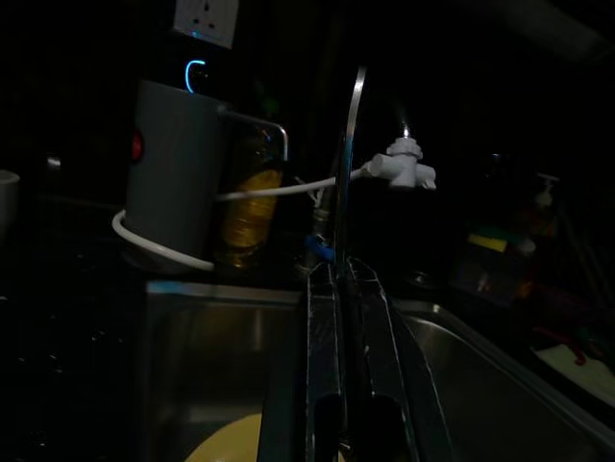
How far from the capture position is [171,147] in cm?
45.5

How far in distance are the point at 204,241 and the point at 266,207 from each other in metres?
0.105

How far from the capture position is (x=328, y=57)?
0.586 meters

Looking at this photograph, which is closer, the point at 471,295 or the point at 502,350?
the point at 502,350

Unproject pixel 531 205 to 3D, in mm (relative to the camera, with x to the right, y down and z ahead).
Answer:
(444, -46, 781)

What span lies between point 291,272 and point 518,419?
0.376 m

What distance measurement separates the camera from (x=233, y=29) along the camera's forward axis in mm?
531

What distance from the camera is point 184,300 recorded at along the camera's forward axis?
512 mm

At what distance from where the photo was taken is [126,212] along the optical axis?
1.612 feet

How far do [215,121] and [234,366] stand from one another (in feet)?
1.095

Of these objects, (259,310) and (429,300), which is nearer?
(259,310)

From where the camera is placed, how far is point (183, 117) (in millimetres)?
448

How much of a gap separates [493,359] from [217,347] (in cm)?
41.1

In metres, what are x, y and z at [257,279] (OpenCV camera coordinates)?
(-0.079, 0.075, 0.573)

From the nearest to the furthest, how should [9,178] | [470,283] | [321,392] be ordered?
[321,392] < [9,178] < [470,283]

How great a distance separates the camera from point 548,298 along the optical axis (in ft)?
2.243

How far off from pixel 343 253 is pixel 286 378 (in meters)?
0.038

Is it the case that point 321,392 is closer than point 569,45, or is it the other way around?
point 321,392

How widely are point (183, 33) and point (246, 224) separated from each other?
0.893 ft

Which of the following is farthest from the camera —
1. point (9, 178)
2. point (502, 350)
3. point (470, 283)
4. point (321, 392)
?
point (470, 283)

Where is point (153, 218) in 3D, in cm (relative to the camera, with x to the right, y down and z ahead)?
(-19.2, -1.3, 47.6)

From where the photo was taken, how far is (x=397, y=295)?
0.678 metres

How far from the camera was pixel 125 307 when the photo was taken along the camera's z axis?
404 mm
